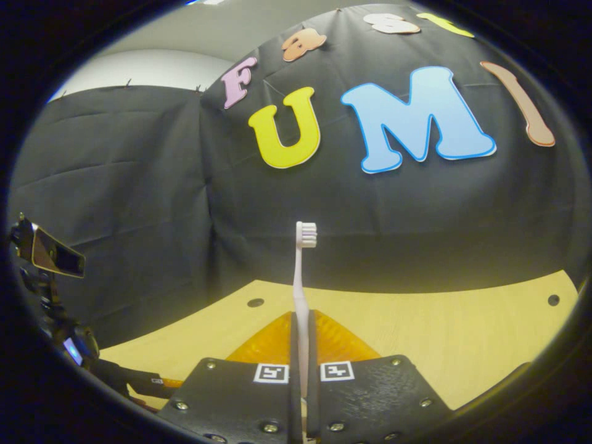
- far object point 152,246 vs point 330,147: point 152,246
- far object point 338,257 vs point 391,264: point 338,257
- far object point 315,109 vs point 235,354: point 315,109
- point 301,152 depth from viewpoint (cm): 58.0
